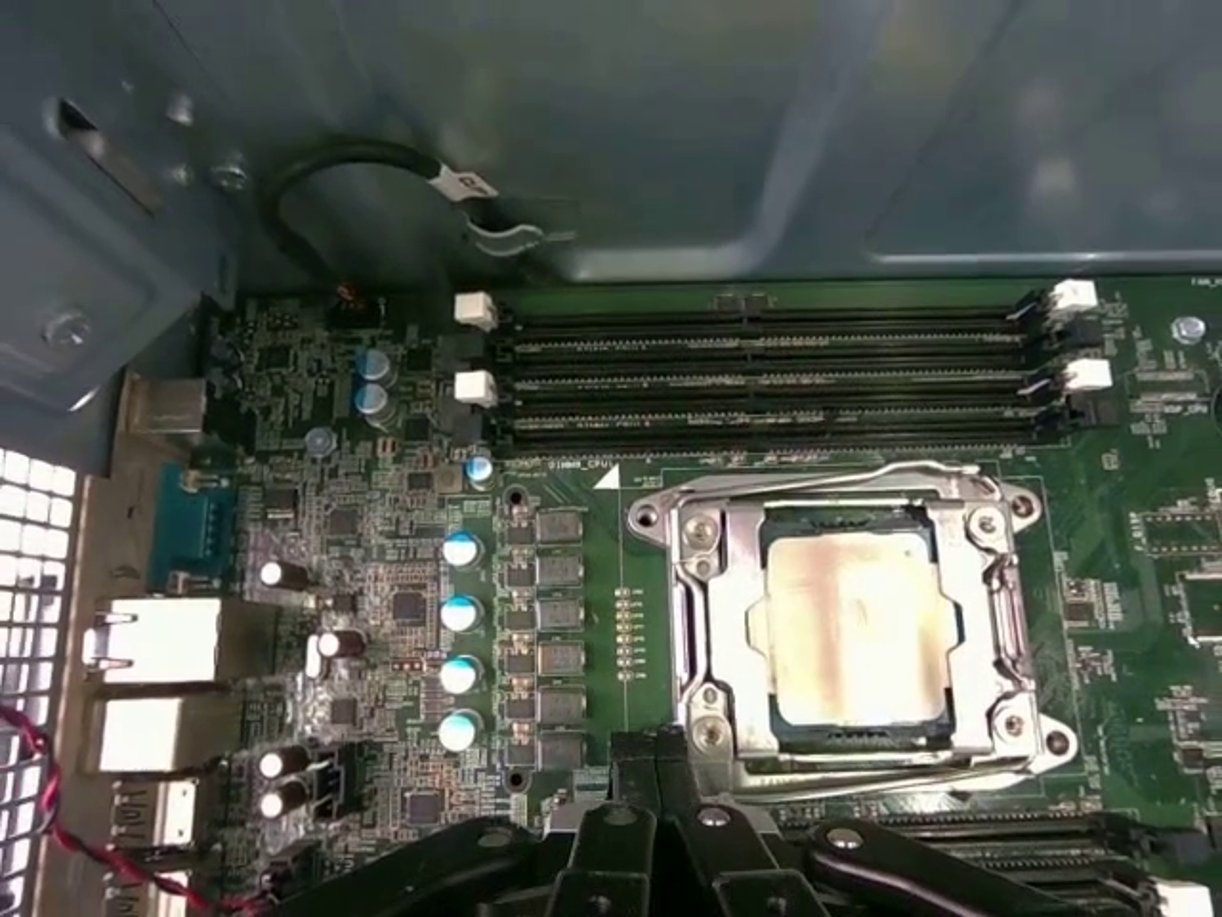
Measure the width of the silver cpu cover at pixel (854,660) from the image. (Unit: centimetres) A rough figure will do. 8 cm
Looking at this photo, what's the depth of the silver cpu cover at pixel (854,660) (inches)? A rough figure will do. 7 in
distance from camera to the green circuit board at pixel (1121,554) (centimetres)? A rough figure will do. 19 cm
